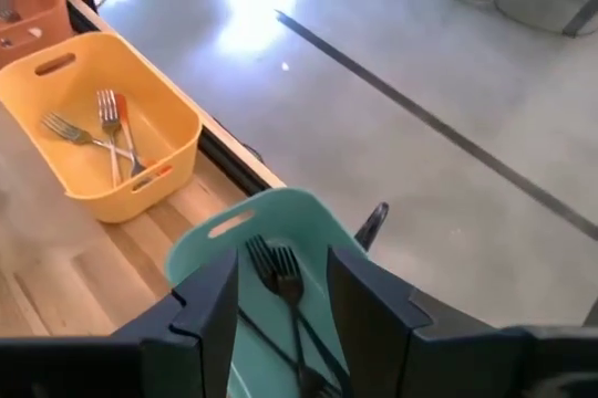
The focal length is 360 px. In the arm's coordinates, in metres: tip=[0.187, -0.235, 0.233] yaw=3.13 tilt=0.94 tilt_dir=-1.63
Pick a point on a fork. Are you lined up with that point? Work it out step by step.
Fork: at (109, 116)
Where the gripper would land if it went straight down: (243, 371)
Gap right in the picture: about -0.170 m
Gap up in the picture: about 0.278 m
Picture right, in the arm's axes = (cos(yaw), sin(yaw)) = (cos(3.13), sin(3.13)) = (-1.000, 0.012)
Picture up, in the arm's axes = (-sin(yaw), cos(yaw)) = (-0.012, -1.000)
Move = gap right * picture right + gap up * picture up = -0.170 * (-1.000, 0.012) + 0.278 * (-0.012, -1.000) = (0.167, -0.280) m
New position = tip + move = (0.187, -0.235) + (0.167, -0.280) = (0.354, -0.515) m
Distance to move = sqrt(0.167^2 + (-0.280)^2) = 0.326 m
Lined up (within 0.02 m)? 0.326 >= 0.02, so no
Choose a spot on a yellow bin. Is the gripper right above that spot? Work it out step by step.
Yellow bin: at (50, 82)
Where the gripper would land if it went straight down: (243, 371)
Gap right in the picture: about -0.230 m
Gap up in the picture: about 0.291 m
Picture right, in the arm's axes = (cos(yaw), sin(yaw)) = (cos(3.13), sin(3.13)) = (-1.000, 0.012)
Picture up, in the arm's axes = (-sin(yaw), cos(yaw)) = (-0.012, -1.000)
Move = gap right * picture right + gap up * picture up = -0.230 * (-1.000, 0.012) + 0.291 * (-0.012, -1.000) = (0.227, -0.294) m
New position = tip + move = (0.187, -0.235) + (0.227, -0.294) = (0.414, -0.529) m
Distance to move = sqrt(0.227^2 + (-0.294)^2) = 0.371 m
Lined up (within 0.02 m)? 0.371 >= 0.02, so no
